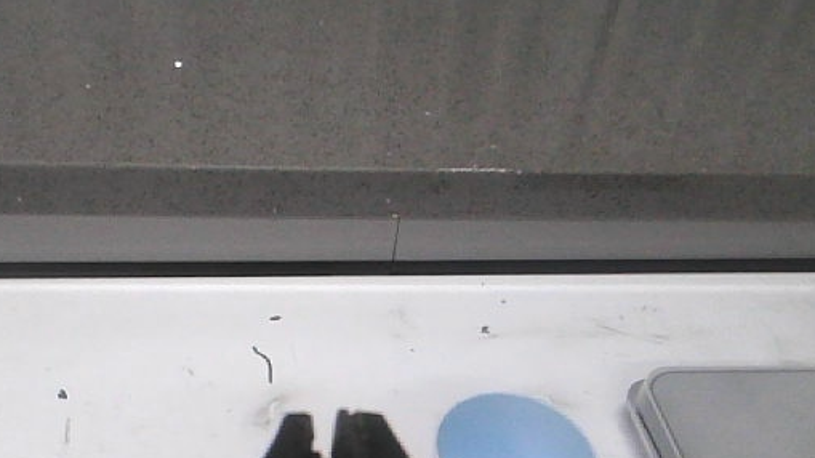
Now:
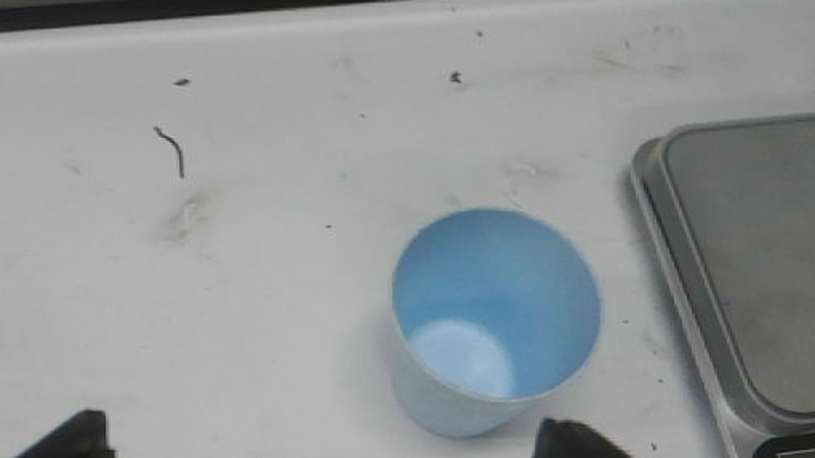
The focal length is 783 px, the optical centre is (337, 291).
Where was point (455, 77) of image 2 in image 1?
[485, 329]
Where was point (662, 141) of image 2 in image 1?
[647, 377]
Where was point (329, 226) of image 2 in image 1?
hidden
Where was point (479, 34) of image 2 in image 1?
[503, 302]
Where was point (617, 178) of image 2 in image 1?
[617, 411]
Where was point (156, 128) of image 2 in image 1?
[253, 348]
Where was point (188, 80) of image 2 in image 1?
[279, 317]
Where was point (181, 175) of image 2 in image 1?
[270, 381]
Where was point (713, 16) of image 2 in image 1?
[689, 303]
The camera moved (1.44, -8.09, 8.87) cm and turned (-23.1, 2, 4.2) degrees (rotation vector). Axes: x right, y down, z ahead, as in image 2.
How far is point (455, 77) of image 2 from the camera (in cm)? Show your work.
Same point in image 1: (485, 329)
Lens distortion: small
With the camera's turn undone = (485, 329) rotated by (23.1, -2, -4.2) degrees = (456, -9)
Shift in y = -9 - 77 = -86 px
Pixels from centre = -9 - 291 = -300 px
Depth = (focal length * move down - pixels from centre * move ahead) / shift = (783 * (-8.09) - (-300) * 8.87) / (-86) = (-6334.47 - (-2661)) / (-86) = -3673.47 / (-86) = 42.7 cm
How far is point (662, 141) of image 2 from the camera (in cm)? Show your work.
Same point in image 1: (647, 377)
Lens distortion: small
With the camera's turn undone = (647, 377) rotated by (23.1, -2, -4.2) degrees = (622, 32)
Shift in y = 32 - 141 = -109 px
Pixels from centre = 32 - 291 = -259 px
Depth = (focal length * move down - pixels from centre * move ahead) / shift = (783 * (-8.09) - (-259) * 8.87) / (-109) = (-6334.47 - (-2297.33)) / (-109) = -4037.14 / (-109) = 37.0 cm
